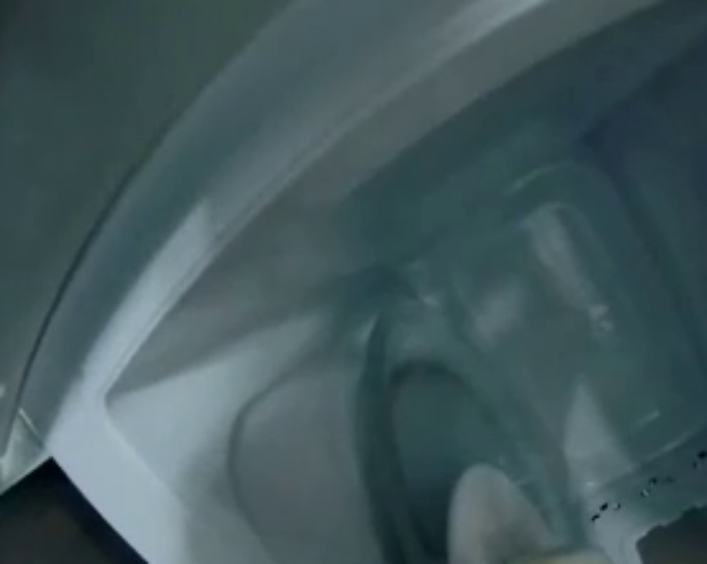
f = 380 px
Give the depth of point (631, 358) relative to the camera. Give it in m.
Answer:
0.263 metres
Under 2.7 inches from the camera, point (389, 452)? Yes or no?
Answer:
No
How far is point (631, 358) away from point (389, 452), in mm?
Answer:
253 millimetres
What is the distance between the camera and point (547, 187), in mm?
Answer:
270 millimetres
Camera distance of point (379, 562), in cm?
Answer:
9.6 centimetres
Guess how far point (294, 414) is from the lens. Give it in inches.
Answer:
4.5 inches
